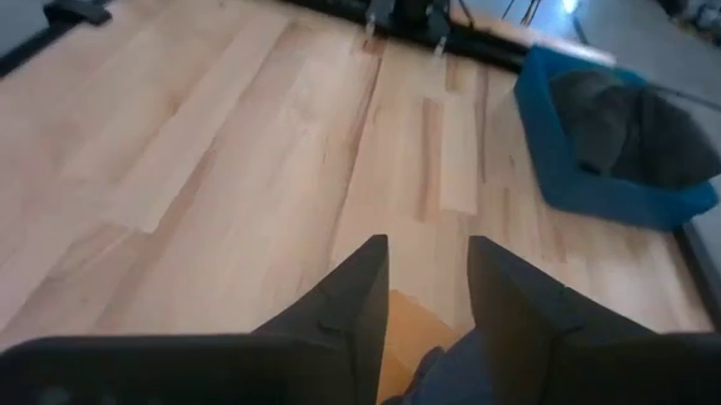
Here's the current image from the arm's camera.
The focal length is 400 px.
### How far is the blue hat near (443, 374) from where the fingertips are (centimetres)? Leave out the unit.
14.6

### How far should the hand move laterally to line up with the bin near (608, 200) (centimetres)?
right: 21.4

### tcp to the bin near (608, 200) along the approach axis, how far
Measure in centimetres. Leave out the unit.
29.9

